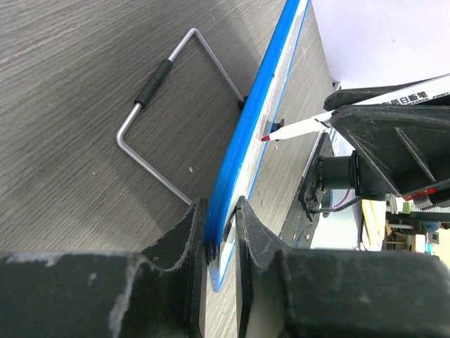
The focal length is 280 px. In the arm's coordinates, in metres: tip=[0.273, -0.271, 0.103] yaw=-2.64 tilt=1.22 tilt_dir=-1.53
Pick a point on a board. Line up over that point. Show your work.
Board: pixel (238, 172)
Where the gripper would land: (123, 203)
Offset right in the picture ≈ -0.027 m, ignoring height (the point only appears right of the landing spot because of the viewpoint)
Offset up in the picture ≈ 0.013 m
Picture right, in the arm's axes = (cos(yaw), sin(yaw)) = (cos(-2.64), sin(-2.64)) = (-0.877, -0.481)
Picture up, in the arm's axes = (-sin(yaw), cos(yaw)) = (0.481, -0.877)
Move = offset right × picture right + offset up × picture up = -0.027 × (-0.877, -0.481) + 0.013 × (0.481, -0.877) = (0.030, 0.002) m
Target = tip + move = (0.273, -0.271) + (0.030, 0.002) = (0.303, -0.269) m
Distance to move = √(0.030² + 0.002²) = 0.030 m
Lined up before the move (within 0.02 m)? 0.030 ≥ 0.02, so no
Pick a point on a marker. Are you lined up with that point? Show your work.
Marker: pixel (434, 88)
Where the gripper would land: (123, 203)
Offset right in the picture ≈ 0.070 m
Offset up in the picture ≈ 0.063 m
Picture right, in the arm's axes = (cos(yaw), sin(yaw)) = (cos(-2.64), sin(-2.64)) = (-0.877, -0.481)
Picture up, in the arm's axes = (-sin(yaw), cos(yaw)) = (0.481, -0.877)
Move = offset right × picture right + offset up × picture up = 0.070 × (-0.877, -0.481) + 0.063 × (0.481, -0.877) = (-0.031, -0.089) m
Target = tip + move = (0.273, -0.271) + (-0.031, -0.089) = (0.242, -0.360) m
Distance to move = √((-0.031)² + (-0.089)²) = 0.094 m
Lined up (within 0.02 m)? 0.094 ≥ 0.02, so no
